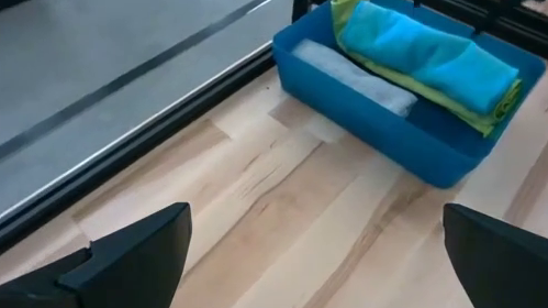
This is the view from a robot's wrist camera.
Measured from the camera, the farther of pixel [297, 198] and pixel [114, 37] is pixel [114, 37].
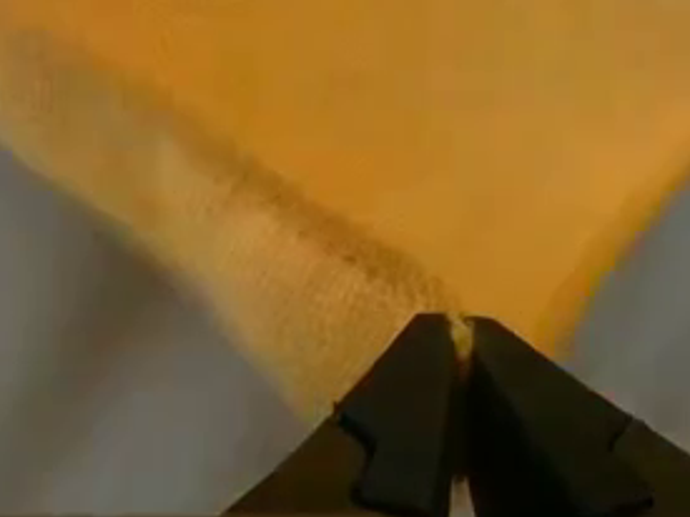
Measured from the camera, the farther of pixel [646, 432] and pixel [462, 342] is pixel [462, 342].
